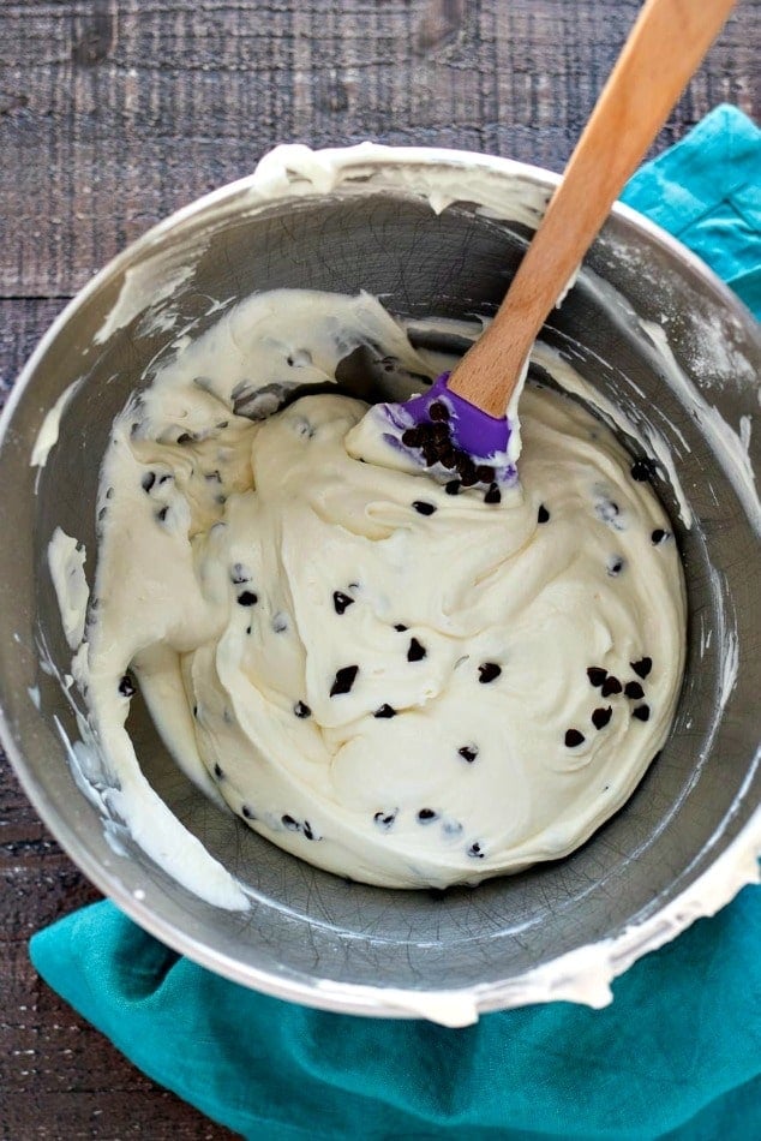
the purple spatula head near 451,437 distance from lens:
523 millimetres
